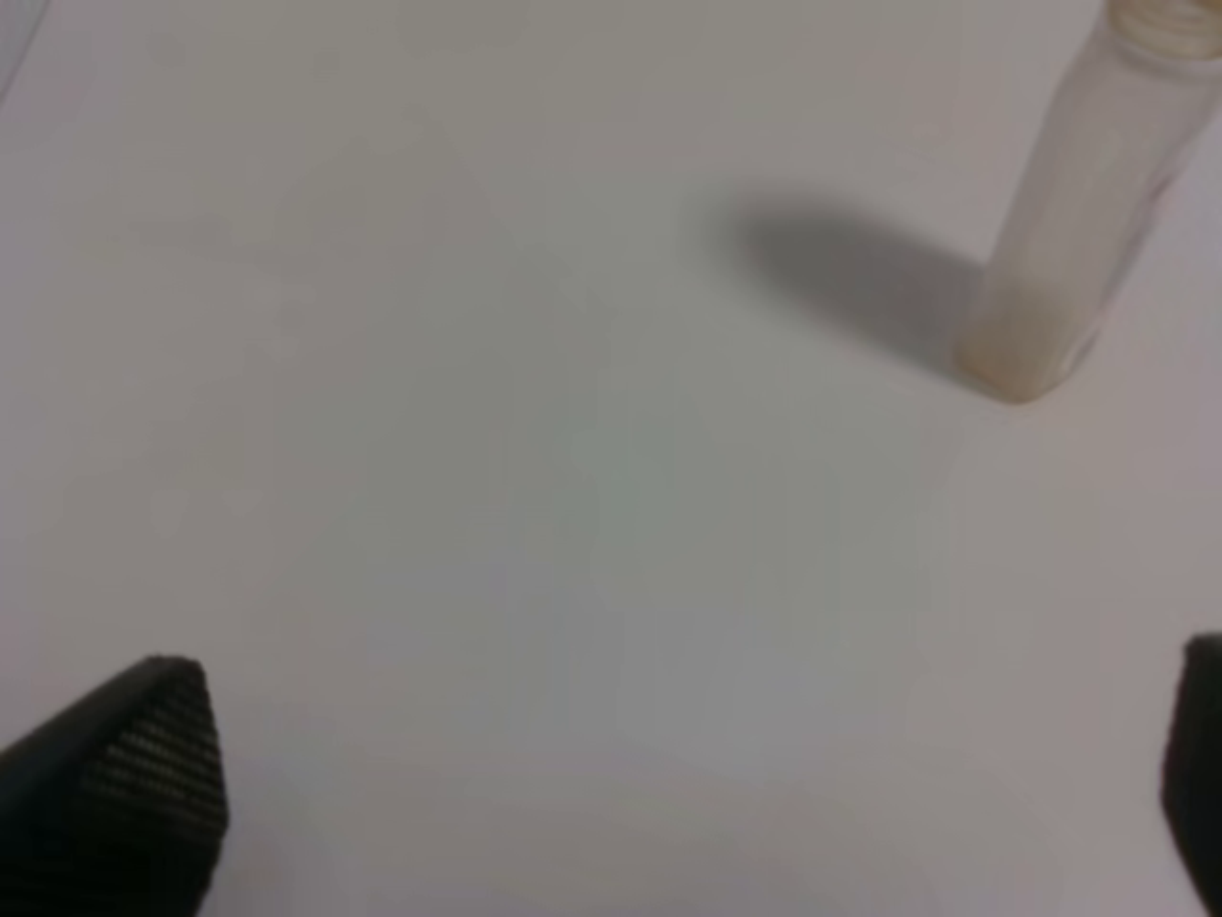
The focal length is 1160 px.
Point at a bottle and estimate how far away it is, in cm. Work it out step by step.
Position in the image: (1079, 213)
Opposite edges: (1031, 156), (1154, 222)
Size in the image = √((1154 − 1031)² + (222 − 156)²) = 140 px
Physical size ≈ 4.1 cm
Depth = focal length × physical size / size in the image = 1160 × 4.1 / 140 = 34.0 cm
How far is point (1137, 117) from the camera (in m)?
0.311
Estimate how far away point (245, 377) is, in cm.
39.4
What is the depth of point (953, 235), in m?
0.447
